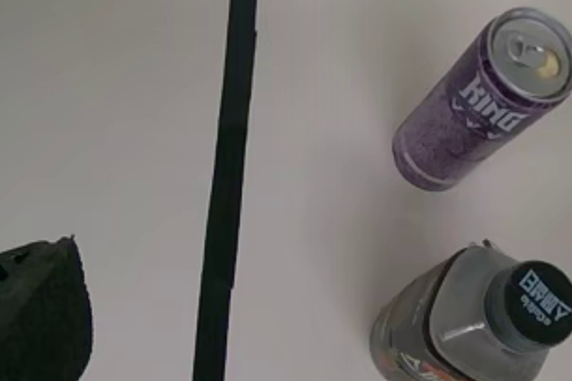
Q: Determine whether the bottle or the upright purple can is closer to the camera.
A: the bottle
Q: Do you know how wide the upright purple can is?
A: around 5.2 cm
